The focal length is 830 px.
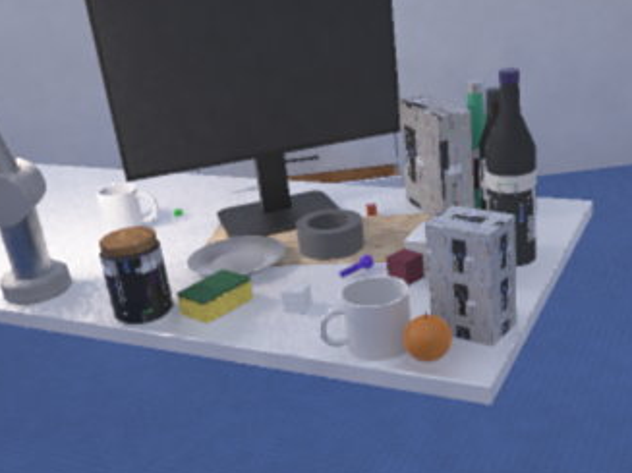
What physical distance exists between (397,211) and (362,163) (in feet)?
4.300

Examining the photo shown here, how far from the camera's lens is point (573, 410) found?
2.195 meters

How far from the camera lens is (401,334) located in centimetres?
107.2

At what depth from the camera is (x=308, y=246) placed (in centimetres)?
139.6

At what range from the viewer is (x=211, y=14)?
1444 mm

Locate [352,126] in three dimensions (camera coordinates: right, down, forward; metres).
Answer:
(0.072, -0.208, 1.582)

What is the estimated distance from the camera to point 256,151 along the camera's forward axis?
154.6 centimetres

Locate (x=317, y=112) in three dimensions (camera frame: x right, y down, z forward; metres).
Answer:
(0.007, -0.228, 1.554)

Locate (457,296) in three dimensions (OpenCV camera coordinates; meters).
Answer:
(0.187, 0.079, 1.077)

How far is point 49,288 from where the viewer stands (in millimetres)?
1368

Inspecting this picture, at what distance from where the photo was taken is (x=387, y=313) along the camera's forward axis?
41.37 inches

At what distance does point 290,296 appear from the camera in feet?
3.999

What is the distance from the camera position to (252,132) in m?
1.532
